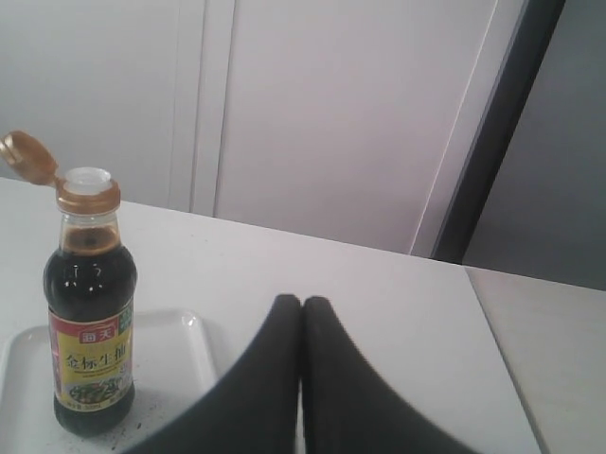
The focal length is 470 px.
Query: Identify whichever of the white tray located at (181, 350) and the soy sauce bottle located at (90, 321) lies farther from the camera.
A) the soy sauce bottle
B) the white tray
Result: B
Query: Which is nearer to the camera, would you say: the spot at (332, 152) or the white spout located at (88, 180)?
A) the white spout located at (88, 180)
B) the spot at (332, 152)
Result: A
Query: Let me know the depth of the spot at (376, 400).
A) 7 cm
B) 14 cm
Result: A
